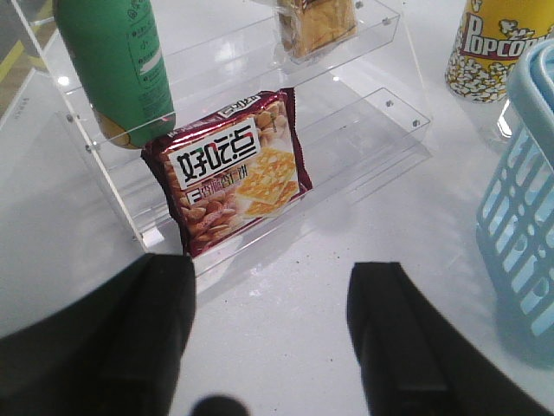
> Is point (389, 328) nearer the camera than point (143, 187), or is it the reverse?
Point (389, 328)
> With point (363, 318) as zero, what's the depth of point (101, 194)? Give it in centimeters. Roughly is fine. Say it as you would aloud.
Thirty-six centimetres
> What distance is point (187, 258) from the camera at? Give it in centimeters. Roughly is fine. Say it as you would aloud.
Eleven centimetres
